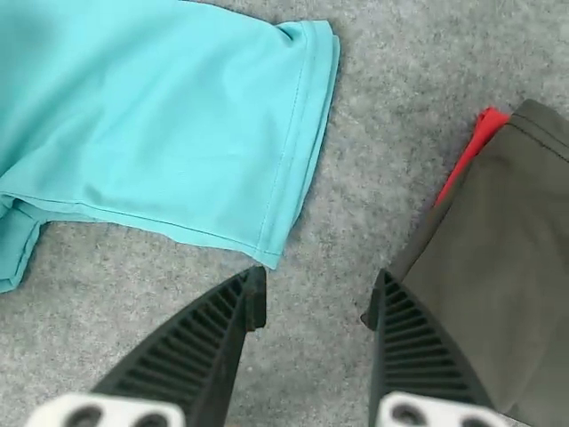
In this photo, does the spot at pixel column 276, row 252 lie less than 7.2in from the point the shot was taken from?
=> nope
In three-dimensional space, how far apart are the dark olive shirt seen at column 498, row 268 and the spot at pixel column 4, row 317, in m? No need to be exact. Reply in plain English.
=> The straight-line distance between the dark olive shirt seen at column 498, row 268 and the spot at pixel column 4, row 317 is 0.33m.
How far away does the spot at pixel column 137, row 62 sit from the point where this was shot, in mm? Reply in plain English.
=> The spot at pixel column 137, row 62 has a depth from the camera of 258mm.
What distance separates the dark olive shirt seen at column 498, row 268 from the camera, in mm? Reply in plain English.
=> From the viewpoint of this photo, the dark olive shirt seen at column 498, row 268 is 253mm away.
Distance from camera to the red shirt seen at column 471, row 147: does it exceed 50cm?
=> nope
